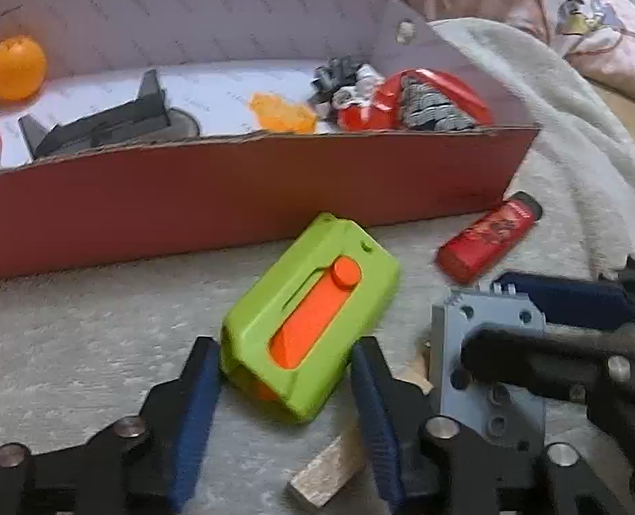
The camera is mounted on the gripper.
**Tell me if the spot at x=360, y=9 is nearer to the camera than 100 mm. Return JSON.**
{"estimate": false}

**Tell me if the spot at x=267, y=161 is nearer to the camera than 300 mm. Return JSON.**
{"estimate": true}

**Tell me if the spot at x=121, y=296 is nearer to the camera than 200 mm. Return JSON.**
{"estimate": true}

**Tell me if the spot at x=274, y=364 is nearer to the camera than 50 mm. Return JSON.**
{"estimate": false}

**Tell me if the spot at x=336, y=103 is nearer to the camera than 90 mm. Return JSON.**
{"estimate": false}

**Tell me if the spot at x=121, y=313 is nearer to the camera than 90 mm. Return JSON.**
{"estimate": false}

